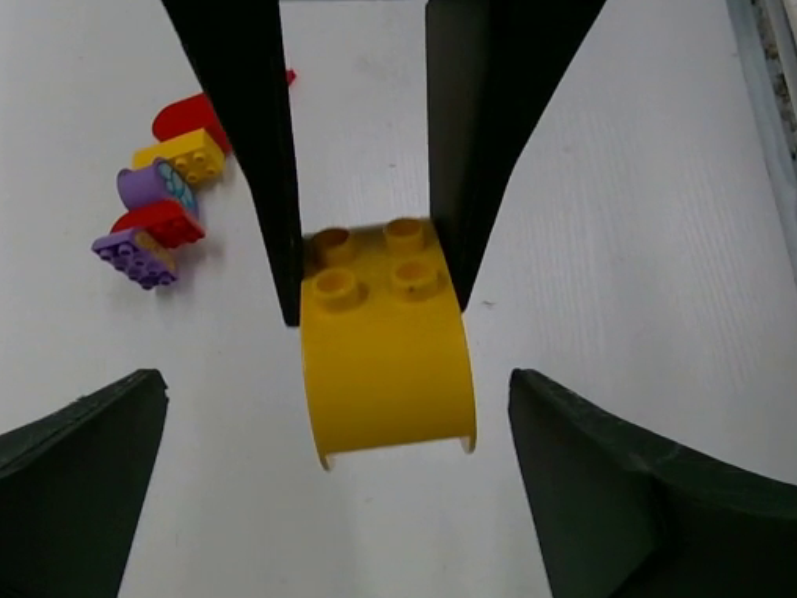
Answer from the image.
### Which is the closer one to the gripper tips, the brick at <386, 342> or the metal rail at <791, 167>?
brick

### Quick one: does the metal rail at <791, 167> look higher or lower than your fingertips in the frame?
higher

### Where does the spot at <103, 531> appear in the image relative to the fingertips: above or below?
below

